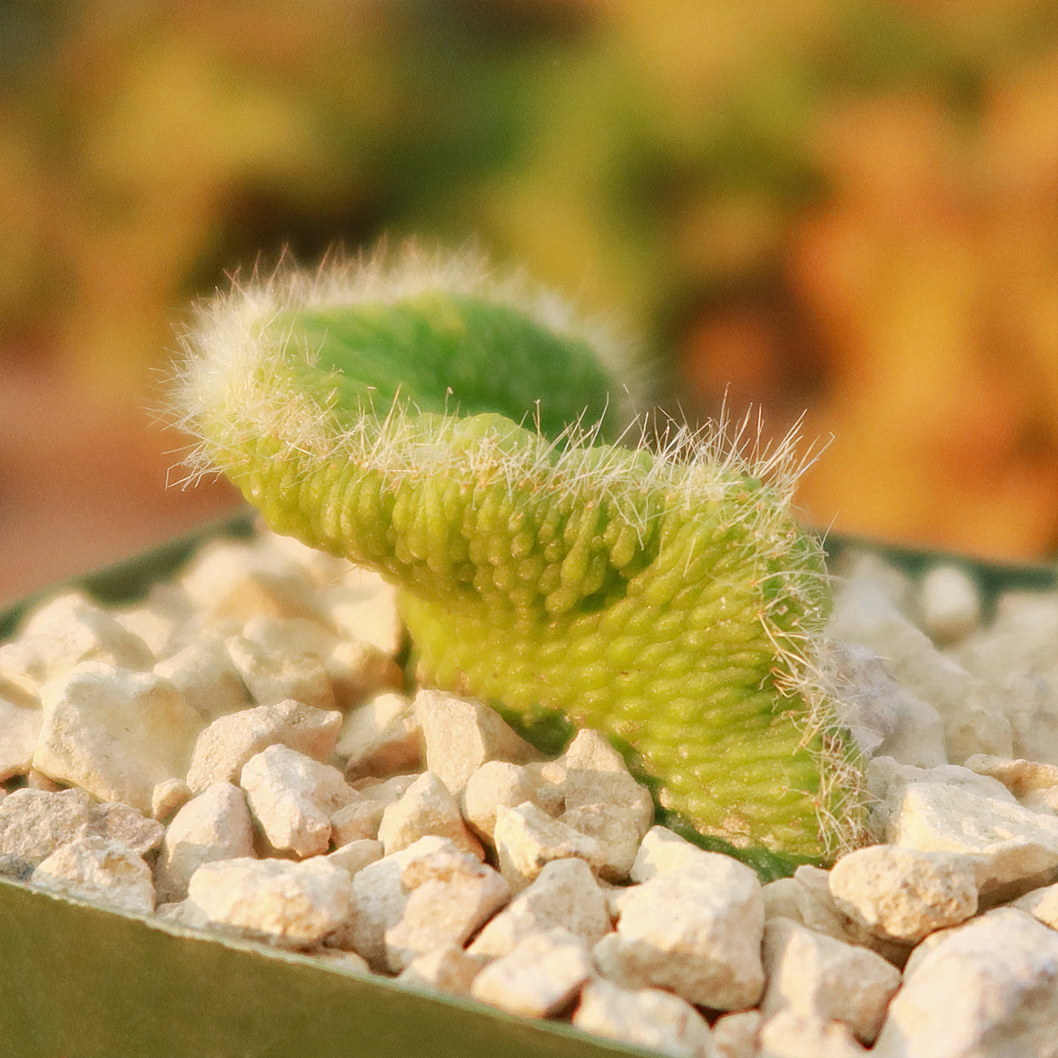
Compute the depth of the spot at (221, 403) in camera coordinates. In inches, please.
4.5
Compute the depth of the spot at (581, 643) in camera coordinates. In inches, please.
4.5
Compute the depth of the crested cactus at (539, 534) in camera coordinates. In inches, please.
4.2
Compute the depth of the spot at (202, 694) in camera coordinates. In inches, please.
4.9
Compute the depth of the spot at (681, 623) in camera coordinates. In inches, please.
4.3
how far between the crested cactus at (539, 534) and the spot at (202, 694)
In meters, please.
0.031
